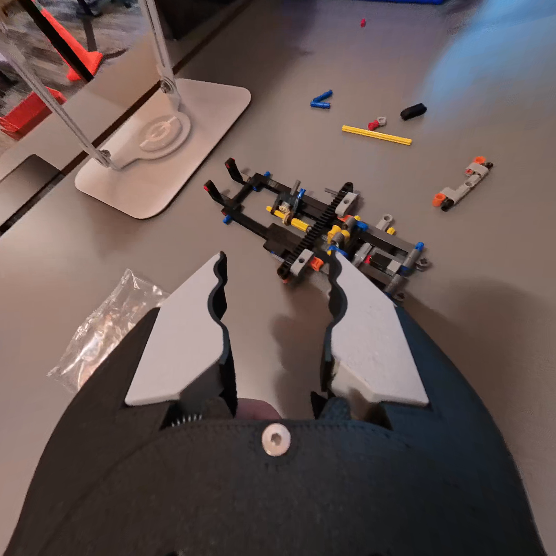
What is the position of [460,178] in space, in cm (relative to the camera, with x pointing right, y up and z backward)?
(15.9, 8.6, -20.3)

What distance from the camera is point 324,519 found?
0.04 metres

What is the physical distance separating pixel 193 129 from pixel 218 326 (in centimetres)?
31.6

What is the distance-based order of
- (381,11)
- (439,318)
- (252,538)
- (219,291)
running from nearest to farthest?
(252,538), (219,291), (439,318), (381,11)

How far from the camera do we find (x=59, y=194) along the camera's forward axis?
31.0 cm

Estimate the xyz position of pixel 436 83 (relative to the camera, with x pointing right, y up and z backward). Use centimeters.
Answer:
(17.1, 21.0, -25.2)

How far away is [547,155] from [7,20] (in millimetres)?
6381

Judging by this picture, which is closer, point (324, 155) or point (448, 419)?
point (448, 419)

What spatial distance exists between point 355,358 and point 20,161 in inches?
21.78

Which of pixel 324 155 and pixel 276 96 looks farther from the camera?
pixel 276 96

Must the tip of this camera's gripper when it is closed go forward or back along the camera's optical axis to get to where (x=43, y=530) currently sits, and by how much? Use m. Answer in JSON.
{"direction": "back", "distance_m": 0.111}

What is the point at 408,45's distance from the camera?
11.24 inches

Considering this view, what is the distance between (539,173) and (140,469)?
1.007ft

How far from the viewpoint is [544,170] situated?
0.627 ft

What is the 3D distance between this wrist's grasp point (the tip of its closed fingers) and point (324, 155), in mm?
155

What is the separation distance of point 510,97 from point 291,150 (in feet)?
0.70

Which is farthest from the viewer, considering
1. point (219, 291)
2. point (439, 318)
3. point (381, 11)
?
point (381, 11)

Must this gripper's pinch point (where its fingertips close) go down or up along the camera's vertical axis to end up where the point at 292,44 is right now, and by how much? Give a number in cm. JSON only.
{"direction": "up", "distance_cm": 32.1}

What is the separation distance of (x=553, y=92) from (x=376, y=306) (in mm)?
313

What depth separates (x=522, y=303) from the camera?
0.16 meters

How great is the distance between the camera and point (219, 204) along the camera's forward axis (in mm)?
247

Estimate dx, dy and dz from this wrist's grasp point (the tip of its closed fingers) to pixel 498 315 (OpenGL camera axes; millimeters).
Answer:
(150, -41, -7)

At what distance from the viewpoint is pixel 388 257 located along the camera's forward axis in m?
0.18

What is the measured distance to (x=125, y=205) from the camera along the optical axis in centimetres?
27.1

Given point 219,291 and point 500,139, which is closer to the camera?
point 219,291

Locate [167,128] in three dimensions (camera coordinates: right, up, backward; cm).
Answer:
(-14.2, 19.1, -29.8)

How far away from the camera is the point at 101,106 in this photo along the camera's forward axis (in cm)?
37.9
